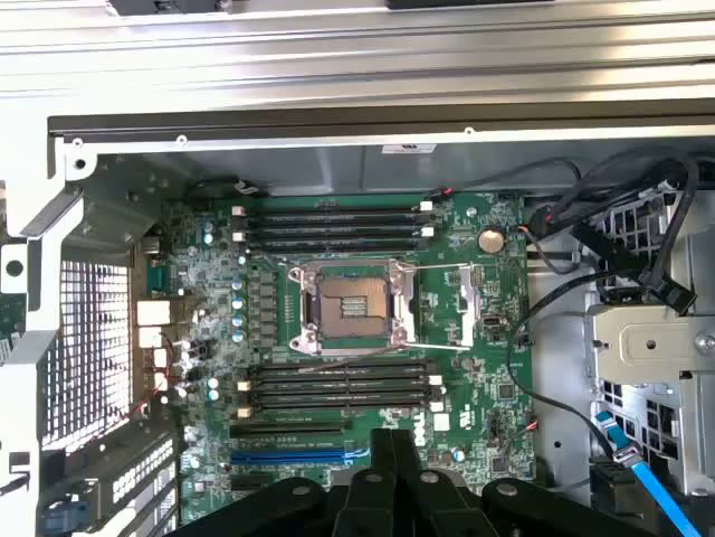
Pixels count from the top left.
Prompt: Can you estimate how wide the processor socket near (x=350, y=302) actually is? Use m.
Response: 0.086 m

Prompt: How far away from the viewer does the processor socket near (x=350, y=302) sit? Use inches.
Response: 14.0 in

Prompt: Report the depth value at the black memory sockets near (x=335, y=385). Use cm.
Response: 35.2 cm

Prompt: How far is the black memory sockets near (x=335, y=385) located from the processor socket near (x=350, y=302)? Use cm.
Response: 6.7 cm

